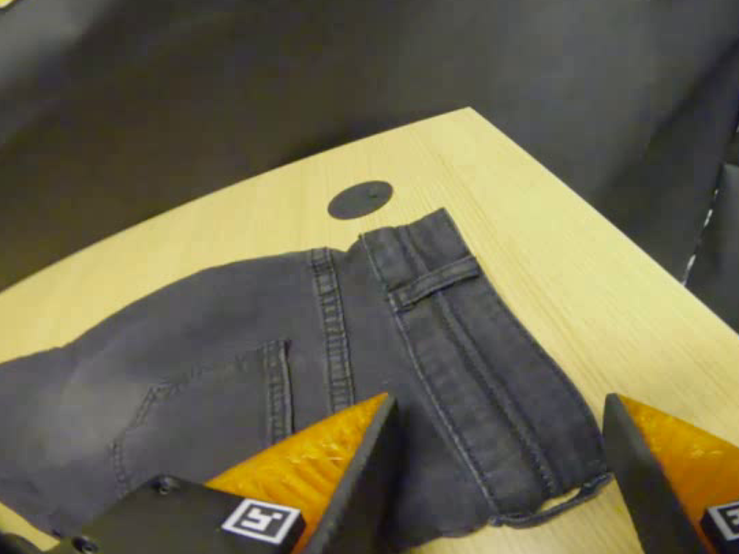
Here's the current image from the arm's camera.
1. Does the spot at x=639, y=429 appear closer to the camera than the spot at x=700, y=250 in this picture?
Yes.
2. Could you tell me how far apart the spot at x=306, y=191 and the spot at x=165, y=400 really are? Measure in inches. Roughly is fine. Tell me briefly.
Just about 10 inches.
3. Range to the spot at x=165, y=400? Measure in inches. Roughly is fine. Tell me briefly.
8 inches from the camera.
